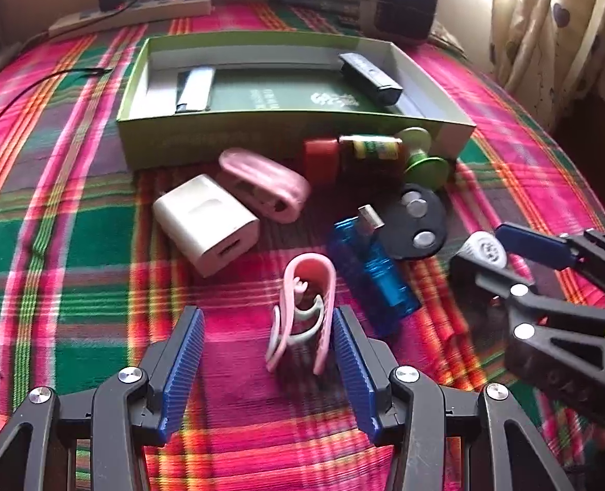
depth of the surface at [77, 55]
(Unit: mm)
257 mm
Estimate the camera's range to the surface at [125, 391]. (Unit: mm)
64 mm
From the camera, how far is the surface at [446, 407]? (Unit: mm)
71 mm
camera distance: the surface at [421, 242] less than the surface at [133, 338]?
no
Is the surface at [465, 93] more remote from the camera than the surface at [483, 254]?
yes
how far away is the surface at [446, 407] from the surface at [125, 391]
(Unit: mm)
82 mm
